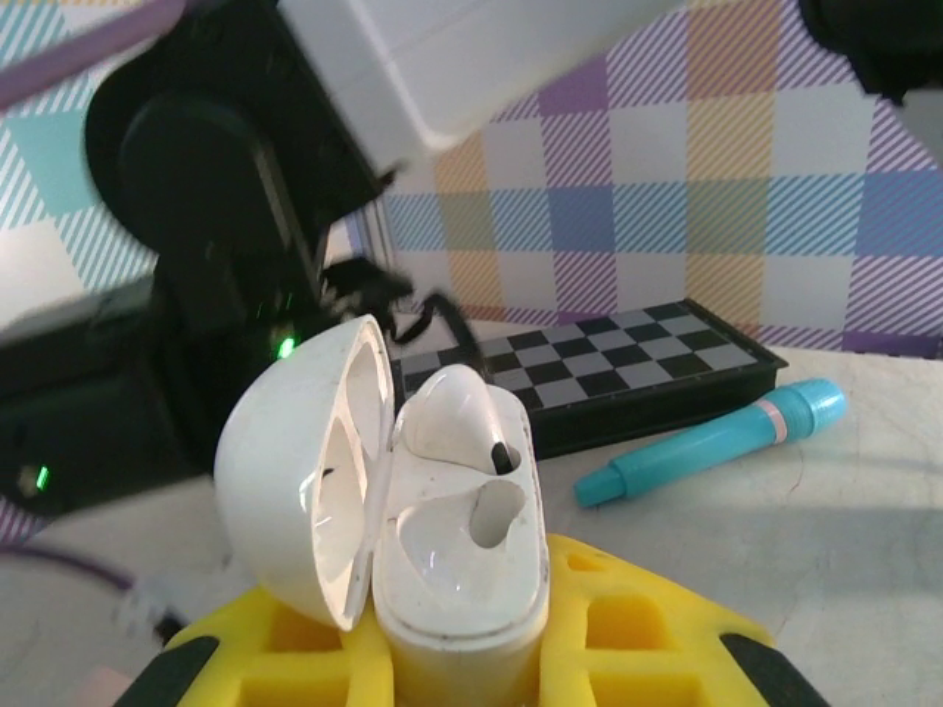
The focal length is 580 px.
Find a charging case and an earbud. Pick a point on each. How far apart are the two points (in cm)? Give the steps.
Charging case: pixel (335, 514), depth ≈ 6.8 cm
Earbud: pixel (450, 423), depth ≈ 8.0 cm
Difference across the image ≈ 1.6 cm
Depth difference = 8.0 − 6.8 = 1.2 cm
Total distance = √(difference across the image² + depth difference²) = √(1.6² + 1.2²) = 2.0 cm
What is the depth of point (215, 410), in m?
0.193
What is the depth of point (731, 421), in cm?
45.6
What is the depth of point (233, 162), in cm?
13.3
